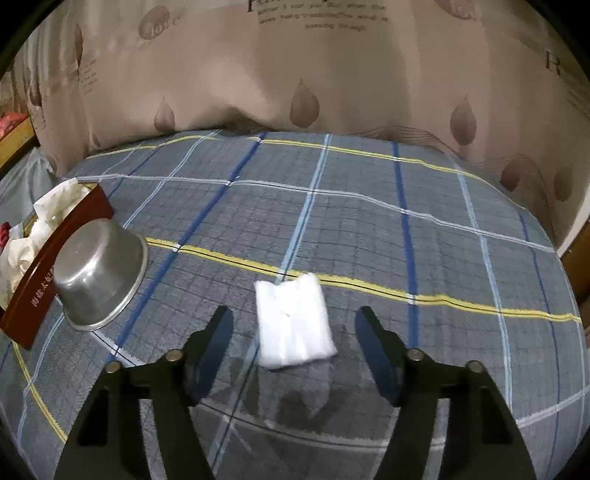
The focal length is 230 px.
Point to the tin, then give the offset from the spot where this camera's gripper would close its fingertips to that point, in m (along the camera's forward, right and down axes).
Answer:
[101,271], offset (0.008, -0.160, -0.020)

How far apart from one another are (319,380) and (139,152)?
0.50 m

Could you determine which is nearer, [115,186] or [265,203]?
[265,203]

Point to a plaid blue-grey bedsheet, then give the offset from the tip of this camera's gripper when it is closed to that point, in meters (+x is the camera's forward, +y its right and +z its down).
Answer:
(369,222), offset (0.083, 0.072, -0.064)

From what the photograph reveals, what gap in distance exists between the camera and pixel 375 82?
240 mm

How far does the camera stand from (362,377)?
0.394ft

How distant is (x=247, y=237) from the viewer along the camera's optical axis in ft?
0.66

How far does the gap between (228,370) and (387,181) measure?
0.862 feet

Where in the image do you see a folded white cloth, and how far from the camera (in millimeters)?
(293, 321), 131 millimeters

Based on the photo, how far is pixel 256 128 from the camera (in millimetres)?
339

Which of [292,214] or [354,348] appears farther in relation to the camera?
[292,214]

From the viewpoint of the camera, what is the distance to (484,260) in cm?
17.9

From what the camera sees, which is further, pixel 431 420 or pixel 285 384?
pixel 285 384

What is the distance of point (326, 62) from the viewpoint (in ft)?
0.77

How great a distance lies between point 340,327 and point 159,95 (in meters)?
0.49

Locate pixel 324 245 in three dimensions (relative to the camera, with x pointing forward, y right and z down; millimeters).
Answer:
(193, 26, -5)

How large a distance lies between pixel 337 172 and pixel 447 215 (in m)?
0.15

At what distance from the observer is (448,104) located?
241 mm

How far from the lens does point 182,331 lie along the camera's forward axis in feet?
0.46

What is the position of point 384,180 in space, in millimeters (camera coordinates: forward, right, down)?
(260, 114, -88)
